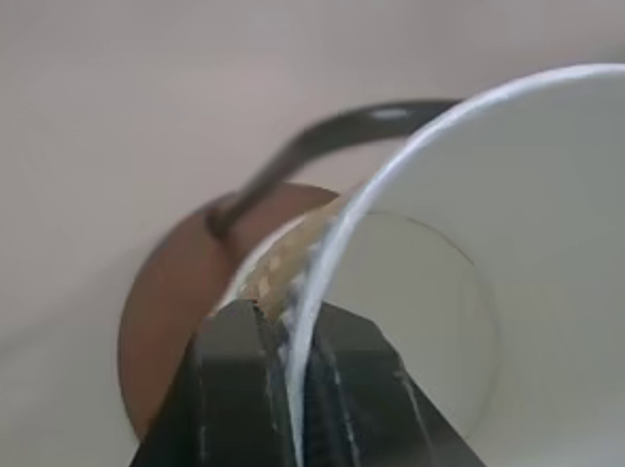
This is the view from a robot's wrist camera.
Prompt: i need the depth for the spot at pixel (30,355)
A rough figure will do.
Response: 24 centimetres

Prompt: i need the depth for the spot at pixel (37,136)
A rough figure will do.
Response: 25 centimetres

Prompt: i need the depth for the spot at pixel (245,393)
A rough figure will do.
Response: 7 centimetres

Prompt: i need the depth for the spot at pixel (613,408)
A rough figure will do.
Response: 13 centimetres

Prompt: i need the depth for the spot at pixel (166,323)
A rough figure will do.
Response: 26 centimetres

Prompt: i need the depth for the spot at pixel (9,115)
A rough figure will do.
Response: 25 centimetres

